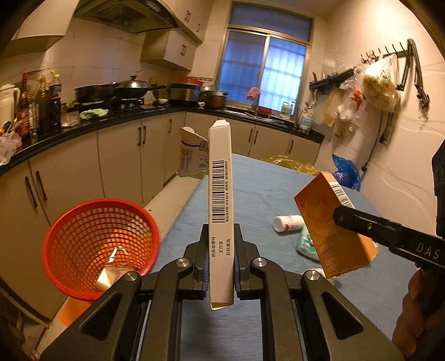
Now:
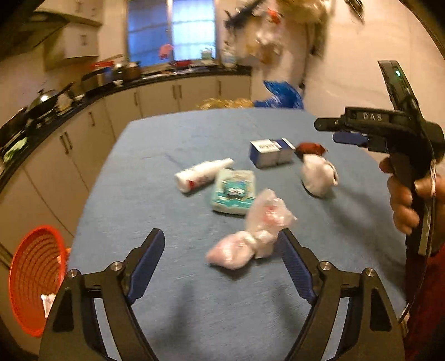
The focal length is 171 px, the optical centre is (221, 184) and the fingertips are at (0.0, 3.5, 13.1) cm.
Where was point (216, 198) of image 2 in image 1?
[303, 242]
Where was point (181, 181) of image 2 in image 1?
[282, 223]
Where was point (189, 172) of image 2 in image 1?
[287, 218]
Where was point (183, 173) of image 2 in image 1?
[283, 218]
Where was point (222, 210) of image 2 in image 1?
[304, 253]
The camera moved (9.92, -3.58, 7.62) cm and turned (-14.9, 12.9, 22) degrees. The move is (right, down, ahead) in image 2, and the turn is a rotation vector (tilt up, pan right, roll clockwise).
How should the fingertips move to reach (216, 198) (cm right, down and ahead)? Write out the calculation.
Match in image 1: (303, 242)
Lens distortion: too large to triangulate
Estimated depth ≈ 21.5 cm
Right of the camera = (x - centre x) · depth / focal length = (216 - 221) · 21.5 / 171 = -0.6 cm
Down from the camera = (y - centre y) · depth / focal length = (198 - 184) · 21.5 / 171 = 1.8 cm
Offset = (right, down, depth) - fingertips = (-0.6, 1.8, 21.5) - (0.0, 3.5, 13.1) = (-0.6, -1.7, 8.4) cm
Between the fingers? no
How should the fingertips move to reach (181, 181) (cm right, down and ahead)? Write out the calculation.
Match in image 1: (282, 223)
Lens distortion: too large to triangulate
Estimated depth ≈ 23.2 cm
Right of the camera = (x - centre x) · depth / focal length = (181 - 221) · 23.2 / 171 = -5.4 cm
Down from the camera = (y - centre y) · depth / focal length = (181 - 184) · 23.2 / 171 = -0.4 cm
Offset = (right, down, depth) - fingertips = (-5.4, -0.4, 23.2) - (0.0, 3.5, 13.1) = (-5.4, -3.9, 10.1) cm
Between the fingers? no
